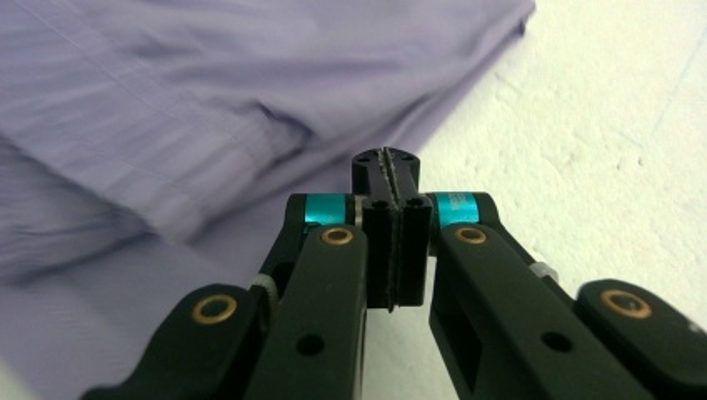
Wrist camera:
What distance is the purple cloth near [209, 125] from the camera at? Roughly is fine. Around 11 cm.
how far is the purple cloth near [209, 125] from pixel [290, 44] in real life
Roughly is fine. It's about 5 cm.
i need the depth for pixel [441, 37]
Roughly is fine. It's roughly 15 cm from the lens.
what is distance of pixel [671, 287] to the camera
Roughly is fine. 12 cm from the camera.
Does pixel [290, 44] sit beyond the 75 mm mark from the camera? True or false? True.
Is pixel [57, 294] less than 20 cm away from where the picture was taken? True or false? True.
